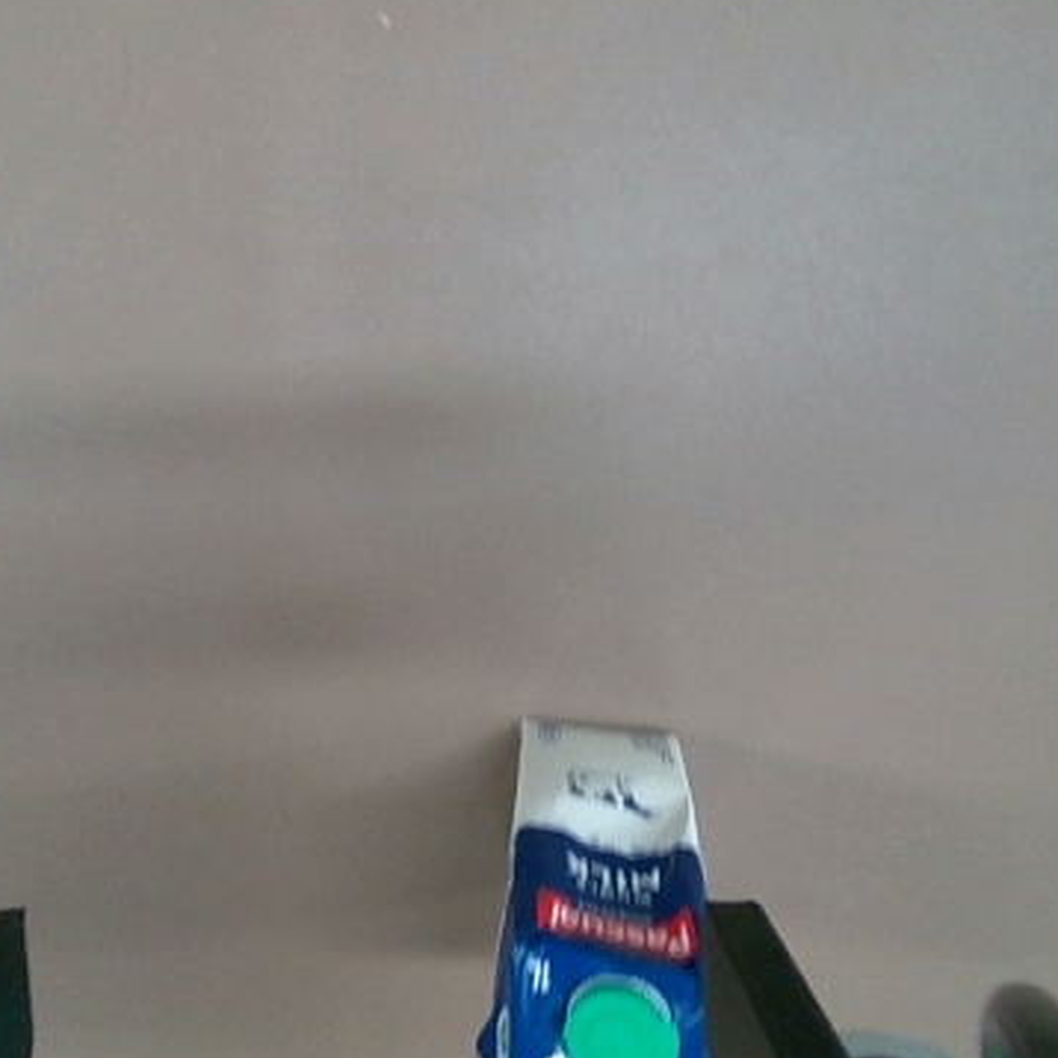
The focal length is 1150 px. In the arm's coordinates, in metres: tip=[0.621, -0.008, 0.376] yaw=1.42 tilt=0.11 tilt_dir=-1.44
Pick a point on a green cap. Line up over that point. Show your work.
Green cap: pixel (622, 1032)
Where the gripper would land: (492, 518)
Offset right in the image ≈ 0.050 m
Offset up in the image ≈ -0.139 m
Image right, in the arm's axes = (cos(yaw), sin(yaw)) = (cos(1.42), sin(1.42)) = (0.150, 0.989)
Image up, in the arm's axes = (-sin(yaw), cos(yaw)) = (-0.989, 0.150)
Move = offset right * image right + offset up * image up = 0.050 * (0.150, 0.989) + (-0.139) * (-0.989, 0.150) = (0.145, 0.029) m
Goal = tip + move = (0.621, -0.008) + (0.145, 0.029) = (0.766, 0.021) m
Length of the move = sqrt(0.145^2 + 0.029^2) = 0.148 m
Lined up before the move (within 0.02 m)? 0.148 >= 0.02, so no
